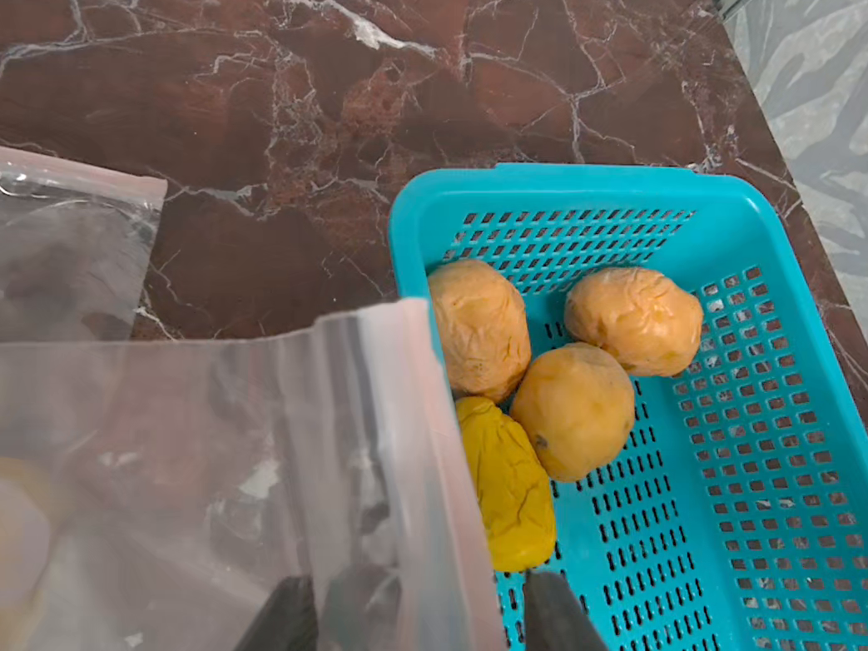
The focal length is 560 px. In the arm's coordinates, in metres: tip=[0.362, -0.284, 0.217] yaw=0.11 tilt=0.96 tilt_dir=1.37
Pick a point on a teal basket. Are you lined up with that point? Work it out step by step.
Teal basket: at (791, 483)
Spot straight below the gripper: (419, 603)
Gap right in the image ≈ 0.295 m
Gap up in the image ≈ 0.044 m
Image right, in the arm's axes = (cos(yaw), sin(yaw)) = (cos(0.11), sin(0.11)) = (0.994, 0.110)
Image up, in the arm's axes = (-sin(yaw), cos(yaw)) = (-0.110, 0.994)
Move = gap right × image right + gap up × image up = 0.295 × (0.994, 0.110) + 0.044 × (-0.110, 0.994) = (0.288, 0.076) m
New position = tip + move = (0.362, -0.284) + (0.288, 0.076) = (0.650, -0.208) m
Length of the move = √(0.288² + 0.076²) = 0.298 m
Lined up (within 0.02 m)? 0.298 ≥ 0.02, so no
